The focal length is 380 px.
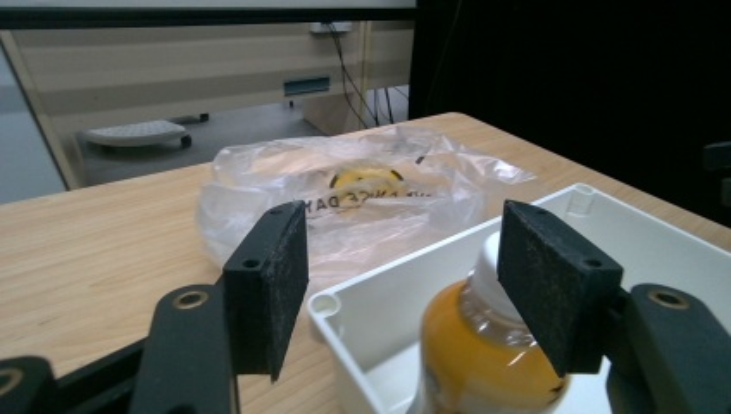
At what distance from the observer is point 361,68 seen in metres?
1.67

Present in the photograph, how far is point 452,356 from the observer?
135 millimetres

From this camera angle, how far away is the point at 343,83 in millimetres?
1663

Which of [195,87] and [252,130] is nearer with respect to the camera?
[195,87]

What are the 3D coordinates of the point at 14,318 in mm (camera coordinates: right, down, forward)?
(-272, 86, 288)

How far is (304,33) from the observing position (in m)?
1.46

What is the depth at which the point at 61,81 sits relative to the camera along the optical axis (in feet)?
3.72

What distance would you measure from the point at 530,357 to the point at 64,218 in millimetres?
462

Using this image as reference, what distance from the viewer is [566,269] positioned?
7.2 cm

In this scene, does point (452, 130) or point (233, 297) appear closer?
point (233, 297)

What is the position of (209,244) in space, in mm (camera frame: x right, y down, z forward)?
(-112, 26, 268)

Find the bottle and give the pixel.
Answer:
(481,363)

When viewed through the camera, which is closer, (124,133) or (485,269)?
(485,269)

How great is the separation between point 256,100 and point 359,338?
4.621 feet

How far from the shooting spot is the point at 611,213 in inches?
13.30

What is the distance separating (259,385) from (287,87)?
1.44 metres

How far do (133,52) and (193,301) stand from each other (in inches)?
56.48

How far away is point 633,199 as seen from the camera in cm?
50.4
